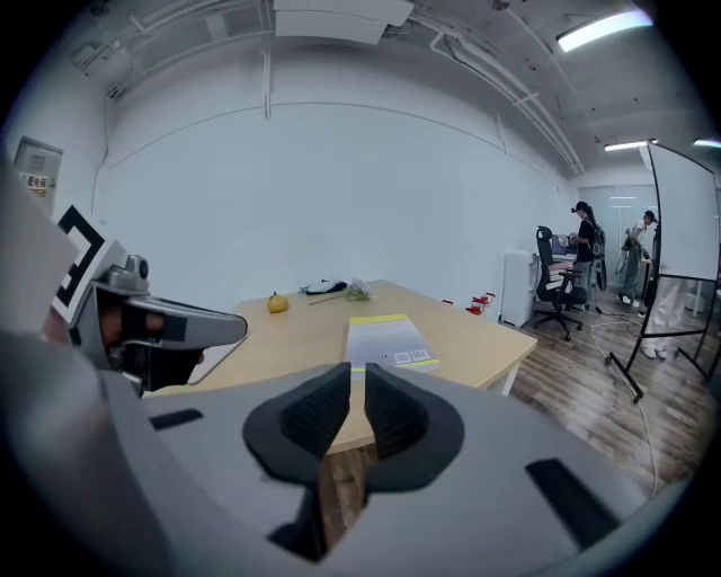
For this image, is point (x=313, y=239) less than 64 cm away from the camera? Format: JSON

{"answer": false}

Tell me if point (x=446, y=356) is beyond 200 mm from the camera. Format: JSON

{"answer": true}

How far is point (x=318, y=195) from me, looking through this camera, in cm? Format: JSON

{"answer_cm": 103.1}

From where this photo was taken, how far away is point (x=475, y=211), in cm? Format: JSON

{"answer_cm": 143.6}

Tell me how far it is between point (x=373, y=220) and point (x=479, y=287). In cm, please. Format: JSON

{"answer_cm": 133.8}

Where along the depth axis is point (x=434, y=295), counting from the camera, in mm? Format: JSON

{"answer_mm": 1435}

